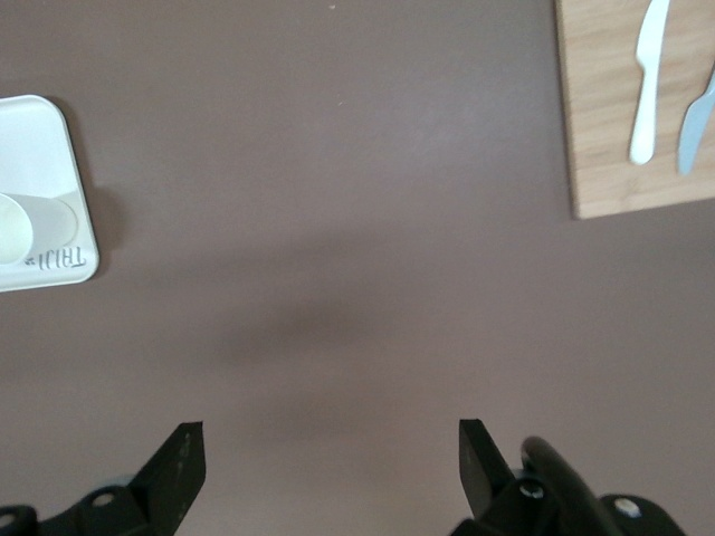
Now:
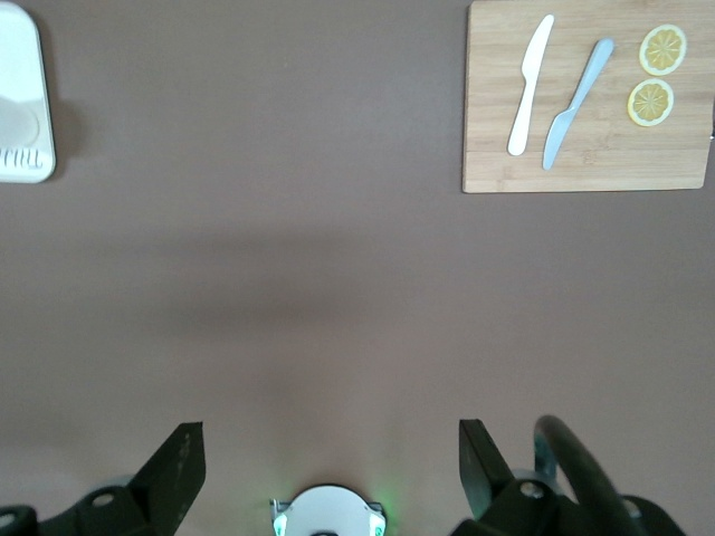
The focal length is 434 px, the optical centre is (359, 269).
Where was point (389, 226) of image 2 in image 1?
[488, 272]
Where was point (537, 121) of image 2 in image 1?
[665, 116]
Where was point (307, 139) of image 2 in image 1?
[377, 185]
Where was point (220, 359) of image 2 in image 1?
[306, 451]
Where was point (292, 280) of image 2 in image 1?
[379, 352]
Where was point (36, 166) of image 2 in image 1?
[79, 264]
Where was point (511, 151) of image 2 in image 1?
[634, 159]
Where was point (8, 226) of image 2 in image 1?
[58, 332]
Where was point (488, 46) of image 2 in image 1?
[589, 35]
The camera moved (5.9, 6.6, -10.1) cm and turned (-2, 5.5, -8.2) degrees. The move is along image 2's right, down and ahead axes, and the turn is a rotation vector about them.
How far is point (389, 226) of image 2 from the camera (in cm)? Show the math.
In image 1: (488, 272)
Lens distortion: small
Corrected for the turn = (488, 272) rotated by (2, -5.5, 8.2) degrees = (443, 272)
Disparity in x = 443 - 389 = 54 px
Pixels from centre = 443 - 359 = 84 px
Depth = (focal length * move right - pixels from centre * move ahead) / disparity = (434 * 5.9 - 84 * (-10.1)) / 54 = (2560.6 - (-848.4)) / 54 = 3409 / 54 = 63.1 cm
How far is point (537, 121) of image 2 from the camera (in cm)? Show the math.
In image 1: (665, 116)
Lens distortion: small
Corrected for the turn = (665, 116) rotated by (2, -5.5, 8.2) degrees = (628, 149)
Disparity in x = 628 - 537 = 91 px
Pixels from centre = 628 - 359 = 269 px
Depth = (focal length * move right - pixels from centre * move ahead) / disparity = (434 * 5.9 - 269 * (-10.1)) / 91 = (2560.6 - (-2716.9)) / 91 = 5277.5 / 91 = 58.0 cm
